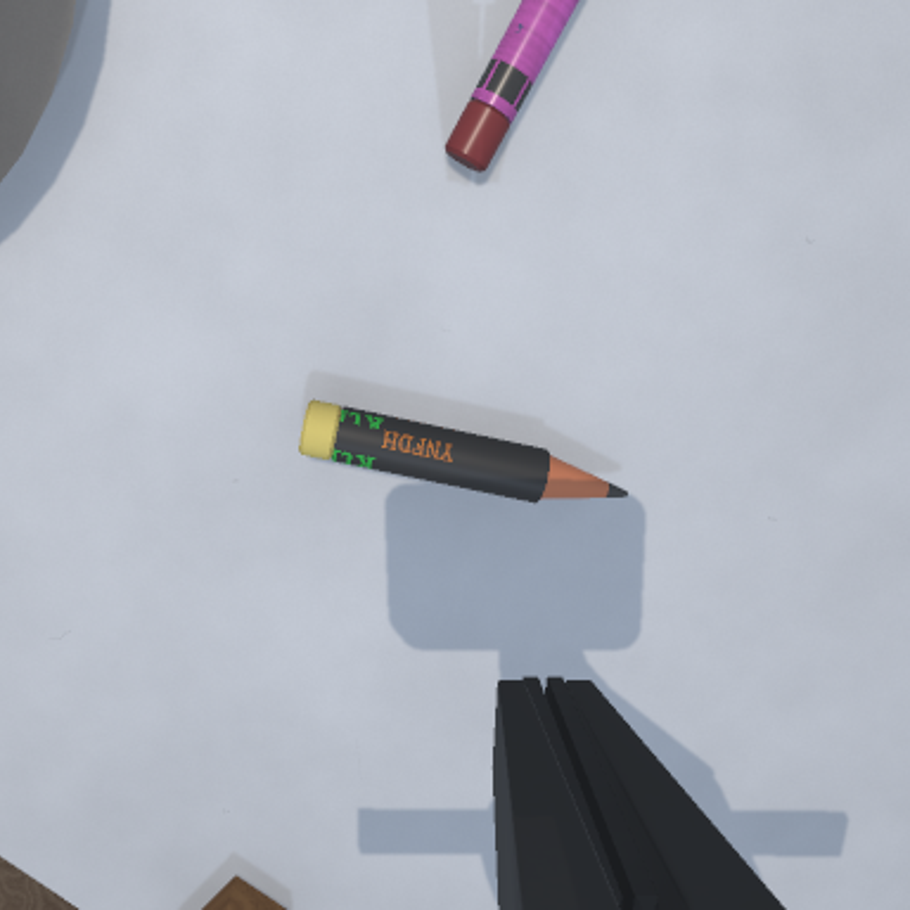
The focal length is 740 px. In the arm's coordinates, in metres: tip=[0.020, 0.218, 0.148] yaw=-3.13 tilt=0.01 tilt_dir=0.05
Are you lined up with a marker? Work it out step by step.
Marker: at (444, 456)
Going straight down, the gripper lands at: (461, 486)
Gap right in the image ≈ -0.006 m
Gap up in the image ≈ 0.009 m
Image right, in the arm's axes = (cos(yaw), sin(yaw)) = (cos(-3.13), sin(-3.13)) = (-1.000, -0.012)
Image up, in the arm's axes = (-sin(yaw), cos(yaw)) = (0.012, -1.000)
Move = gap right · image right + gap up · image up = -0.006 · (-1.000, -0.012) + 0.009 · (0.012, -1.000) = (0.006, -0.009) m
New position = tip + move = (0.020, 0.218) + (0.006, -0.009) = (0.026, 0.209) m
Length of the move = √(0.006² + (-0.009)²) = 0.011 m
Lined up (within 0.02 m)? 0.011 < 0.02, so yes
